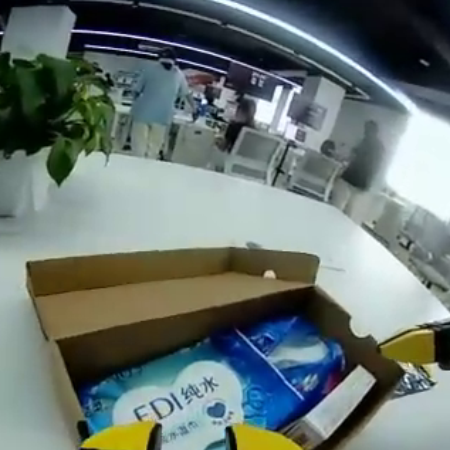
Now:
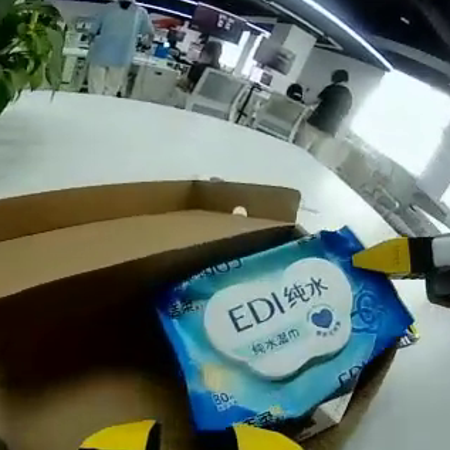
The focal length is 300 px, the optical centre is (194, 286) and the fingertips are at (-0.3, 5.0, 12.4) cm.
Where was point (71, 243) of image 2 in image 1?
[130, 297]
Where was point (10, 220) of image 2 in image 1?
[79, 274]
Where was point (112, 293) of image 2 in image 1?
[168, 337]
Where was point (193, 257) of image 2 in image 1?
[230, 313]
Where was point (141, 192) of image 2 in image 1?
[186, 257]
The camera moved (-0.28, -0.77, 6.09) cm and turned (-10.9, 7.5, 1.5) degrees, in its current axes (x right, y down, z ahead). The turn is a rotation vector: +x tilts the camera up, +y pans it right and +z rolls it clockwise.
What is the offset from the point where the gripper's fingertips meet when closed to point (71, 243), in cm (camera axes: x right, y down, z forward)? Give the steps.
In image 1: (130, 297)
Lens distortion: too large to triangulate
Depth ≈ 21.9 cm
Right of the camera ≈ -9.6 cm
Down from the camera ≈ -3.4 cm
Offset = (right, down, depth) − fingertips = (-9.6, -3.4, 21.9) − (-0.3, 5.0, 12.4) = (-9.3, -8.4, 9.5) cm
Would the fingertips close on that exact spot? no
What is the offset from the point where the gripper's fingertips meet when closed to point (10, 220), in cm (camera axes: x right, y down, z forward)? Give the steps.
In image 1: (79, 274)
Lens distortion: too large to triangulate
Depth ≈ 23.6 cm
Right of the camera ≈ -17.1 cm
Down from the camera ≈ -6.2 cm
Offset = (right, down, depth) − fingertips = (-17.1, -6.2, 23.6) − (-0.3, 5.0, 12.4) = (-16.8, -11.2, 11.2) cm
Would the fingertips close on that exact spot? no
